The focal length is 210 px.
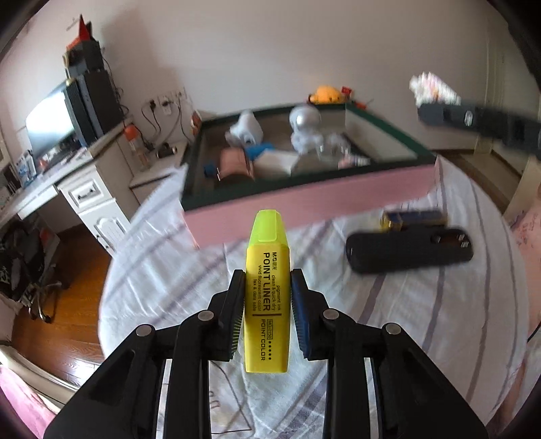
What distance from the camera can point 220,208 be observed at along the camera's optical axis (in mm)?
165

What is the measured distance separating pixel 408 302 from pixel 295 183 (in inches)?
5.25

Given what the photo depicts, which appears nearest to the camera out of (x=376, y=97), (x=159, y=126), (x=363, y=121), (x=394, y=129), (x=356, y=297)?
(x=356, y=297)

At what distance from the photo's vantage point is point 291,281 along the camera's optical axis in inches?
4.17

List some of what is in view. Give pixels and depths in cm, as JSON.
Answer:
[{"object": "yellow highlighter", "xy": [267, 300], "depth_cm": 9.9}]

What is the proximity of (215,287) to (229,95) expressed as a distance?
1.186m

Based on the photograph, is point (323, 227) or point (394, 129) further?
point (394, 129)

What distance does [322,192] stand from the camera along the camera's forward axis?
0.567ft

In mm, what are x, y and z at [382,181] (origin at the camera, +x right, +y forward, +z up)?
(114, 176, 40)

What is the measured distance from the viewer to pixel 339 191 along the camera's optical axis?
0.577 feet

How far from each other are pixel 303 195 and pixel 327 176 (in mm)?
26

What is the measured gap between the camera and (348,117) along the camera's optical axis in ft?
1.108

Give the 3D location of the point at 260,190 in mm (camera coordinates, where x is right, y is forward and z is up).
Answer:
(-4, 162, 25)

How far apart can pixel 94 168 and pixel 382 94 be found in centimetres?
180.8

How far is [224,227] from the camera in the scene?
179 millimetres

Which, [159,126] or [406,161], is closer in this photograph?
[406,161]

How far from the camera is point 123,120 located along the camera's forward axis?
877 mm

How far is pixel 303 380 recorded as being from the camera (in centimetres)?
10.1
